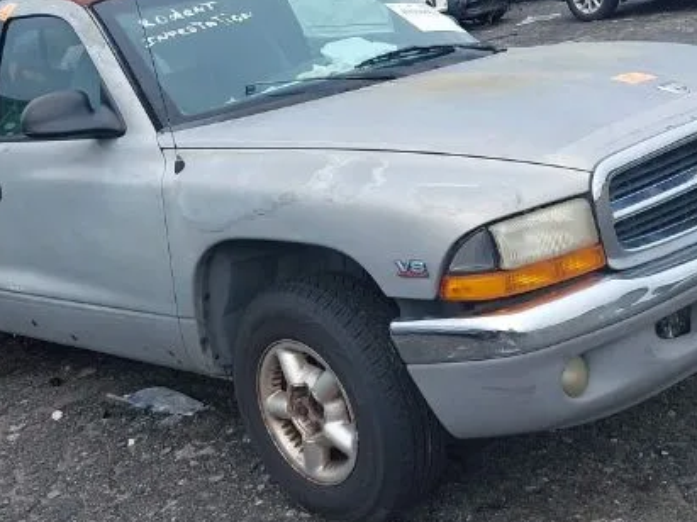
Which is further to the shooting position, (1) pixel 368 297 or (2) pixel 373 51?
(2) pixel 373 51

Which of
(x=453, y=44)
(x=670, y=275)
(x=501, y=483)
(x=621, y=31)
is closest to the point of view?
(x=670, y=275)

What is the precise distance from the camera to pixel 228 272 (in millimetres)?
3884

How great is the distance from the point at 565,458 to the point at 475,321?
1089 mm

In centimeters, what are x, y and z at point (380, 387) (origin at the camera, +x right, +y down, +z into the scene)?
(9, 35, 336)

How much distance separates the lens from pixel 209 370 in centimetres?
410

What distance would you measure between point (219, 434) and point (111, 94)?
135 cm

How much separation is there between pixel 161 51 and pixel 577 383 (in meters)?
1.96

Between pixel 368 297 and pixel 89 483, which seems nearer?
pixel 368 297

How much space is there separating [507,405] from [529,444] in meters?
1.02

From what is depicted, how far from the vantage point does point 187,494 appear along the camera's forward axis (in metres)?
4.20

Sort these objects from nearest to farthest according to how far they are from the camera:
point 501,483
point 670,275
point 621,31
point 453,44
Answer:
point 670,275
point 501,483
point 453,44
point 621,31

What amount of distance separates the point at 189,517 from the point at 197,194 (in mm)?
1082

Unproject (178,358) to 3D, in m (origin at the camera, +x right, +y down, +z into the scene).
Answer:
(-0.58, 0.33, 4.15)

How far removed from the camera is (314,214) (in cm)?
343

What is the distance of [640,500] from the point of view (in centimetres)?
369

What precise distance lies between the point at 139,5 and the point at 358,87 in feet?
3.04

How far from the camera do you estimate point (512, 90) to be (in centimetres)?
380

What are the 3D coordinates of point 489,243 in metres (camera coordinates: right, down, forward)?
(0.36, -0.05, 3.13)

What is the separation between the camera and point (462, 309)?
3199 mm

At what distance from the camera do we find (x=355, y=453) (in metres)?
3.55

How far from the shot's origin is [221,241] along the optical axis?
3769mm
